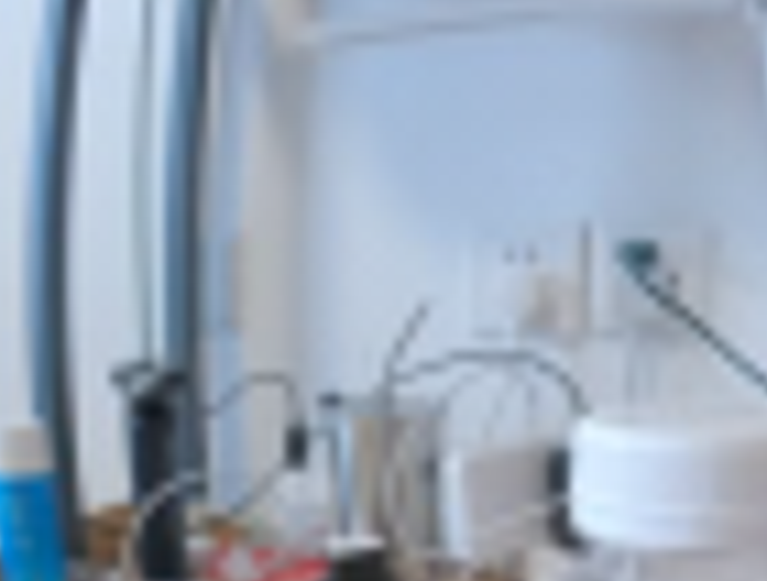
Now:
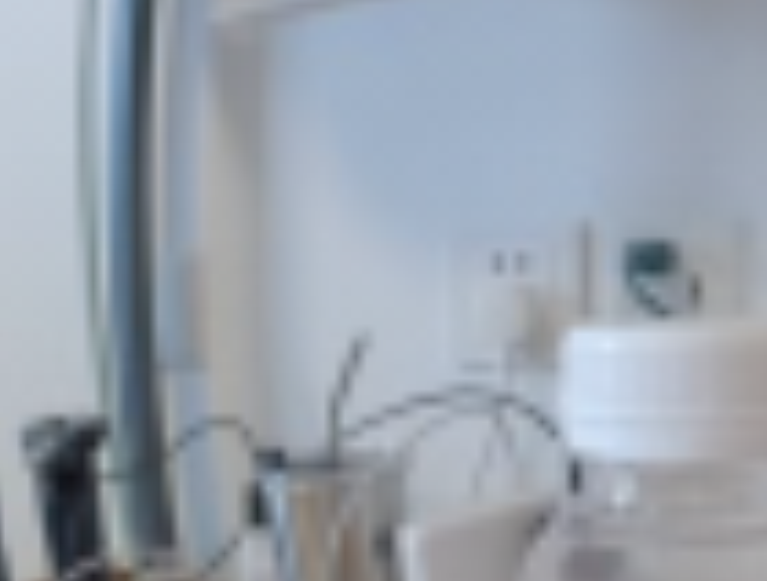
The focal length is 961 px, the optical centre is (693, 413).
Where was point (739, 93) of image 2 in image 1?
[714, 128]
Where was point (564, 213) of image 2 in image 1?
[568, 215]
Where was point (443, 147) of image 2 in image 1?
[471, 157]
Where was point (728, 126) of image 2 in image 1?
[704, 153]
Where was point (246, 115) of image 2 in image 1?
[295, 117]
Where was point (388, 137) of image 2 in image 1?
[424, 145]
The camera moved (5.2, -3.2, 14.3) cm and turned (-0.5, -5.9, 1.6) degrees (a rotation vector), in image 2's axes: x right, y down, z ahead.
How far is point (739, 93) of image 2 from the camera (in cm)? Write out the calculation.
In image 1: (714, 128)
Lens distortion: too large to triangulate
Depth by eye ~ 51.3 cm
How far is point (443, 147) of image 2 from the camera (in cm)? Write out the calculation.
In image 1: (471, 157)
Lens distortion: too large to triangulate
Depth by eye ~ 54.9 cm
